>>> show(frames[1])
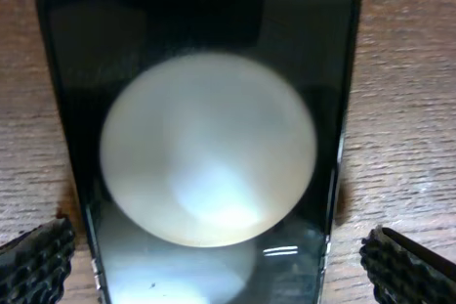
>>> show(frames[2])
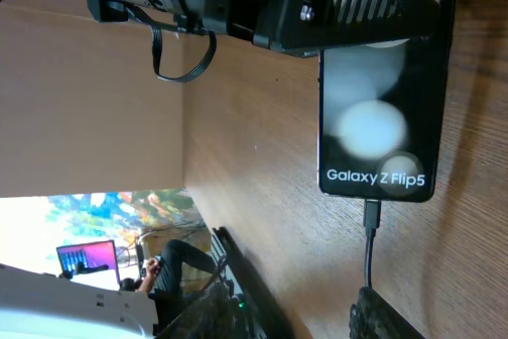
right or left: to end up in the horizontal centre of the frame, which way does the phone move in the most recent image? left
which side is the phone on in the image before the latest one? left
